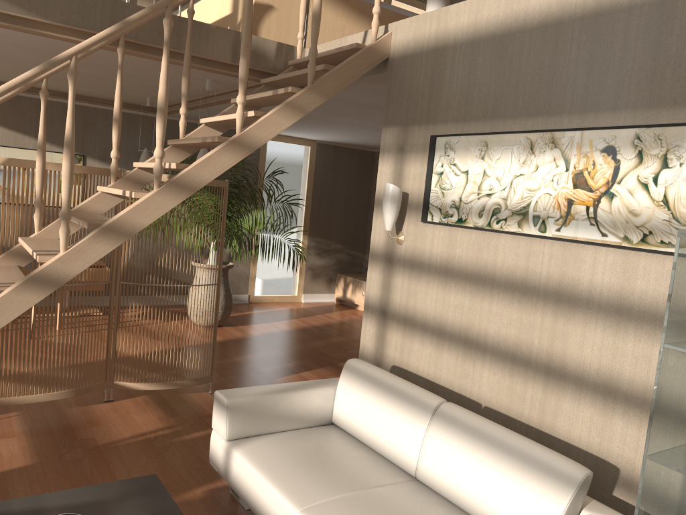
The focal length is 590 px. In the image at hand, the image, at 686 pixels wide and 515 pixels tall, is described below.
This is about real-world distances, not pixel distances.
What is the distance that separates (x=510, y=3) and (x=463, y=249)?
123cm

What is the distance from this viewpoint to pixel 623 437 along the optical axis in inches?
93.5

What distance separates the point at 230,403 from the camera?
288cm

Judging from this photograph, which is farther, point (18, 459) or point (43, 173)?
point (43, 173)

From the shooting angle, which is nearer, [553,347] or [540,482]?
[540,482]

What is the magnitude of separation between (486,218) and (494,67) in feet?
2.49

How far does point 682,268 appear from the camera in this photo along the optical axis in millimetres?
1631

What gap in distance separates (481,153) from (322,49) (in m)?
1.85

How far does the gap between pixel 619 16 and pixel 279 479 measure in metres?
2.39

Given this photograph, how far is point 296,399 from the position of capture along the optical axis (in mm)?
3080

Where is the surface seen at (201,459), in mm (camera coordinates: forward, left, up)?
(3490, 828, -1183)

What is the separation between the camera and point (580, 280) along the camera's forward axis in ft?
8.37

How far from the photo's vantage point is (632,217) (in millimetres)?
2351

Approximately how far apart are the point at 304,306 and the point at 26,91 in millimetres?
4389

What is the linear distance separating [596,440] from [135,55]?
11.6 ft

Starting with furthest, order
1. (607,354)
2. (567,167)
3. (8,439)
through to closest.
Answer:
(8,439)
(567,167)
(607,354)

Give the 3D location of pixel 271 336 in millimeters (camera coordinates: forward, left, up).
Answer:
(6593, 792, -881)

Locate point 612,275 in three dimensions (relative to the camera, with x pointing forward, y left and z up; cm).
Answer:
(243, -110, -7)

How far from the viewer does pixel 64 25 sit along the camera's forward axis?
11.9 feet

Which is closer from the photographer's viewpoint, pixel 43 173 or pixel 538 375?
pixel 538 375

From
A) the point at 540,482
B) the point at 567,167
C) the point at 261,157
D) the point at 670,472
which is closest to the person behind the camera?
the point at 670,472

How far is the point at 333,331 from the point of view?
7163mm

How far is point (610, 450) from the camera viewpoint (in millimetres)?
2418
